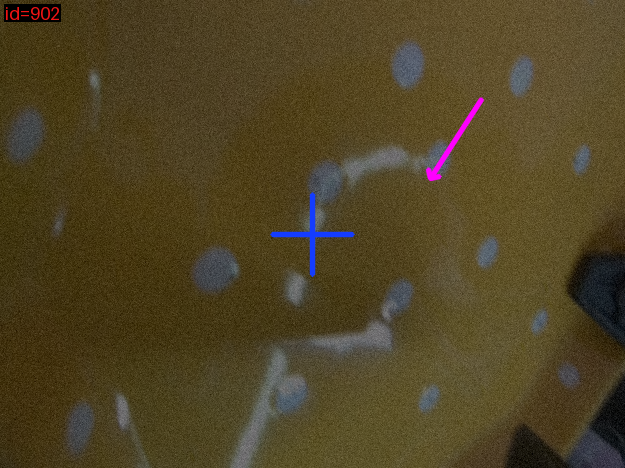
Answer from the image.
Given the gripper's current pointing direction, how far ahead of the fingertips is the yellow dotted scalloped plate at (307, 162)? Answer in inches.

Approximately 1.1 inches.

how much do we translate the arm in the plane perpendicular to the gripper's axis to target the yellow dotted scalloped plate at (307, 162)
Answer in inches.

Left by 0.0 inches and up by 2.1 inches.

